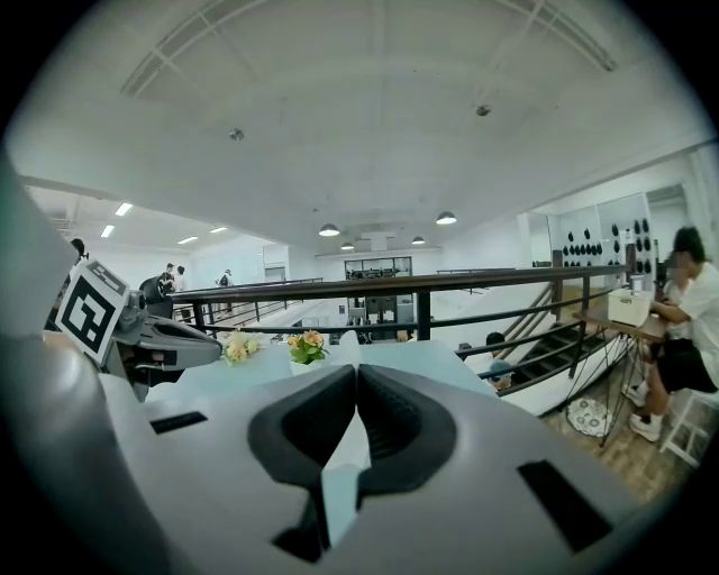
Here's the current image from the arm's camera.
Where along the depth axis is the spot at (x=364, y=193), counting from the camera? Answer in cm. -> Roughly 425 centimeters.
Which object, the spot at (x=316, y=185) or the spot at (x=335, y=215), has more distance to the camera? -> The spot at (x=335, y=215).
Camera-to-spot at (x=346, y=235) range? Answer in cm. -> Roughly 637 centimeters.
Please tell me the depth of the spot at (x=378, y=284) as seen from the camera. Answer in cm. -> Roughly 73 centimeters.
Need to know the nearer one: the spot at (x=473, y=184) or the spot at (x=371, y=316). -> The spot at (x=473, y=184).
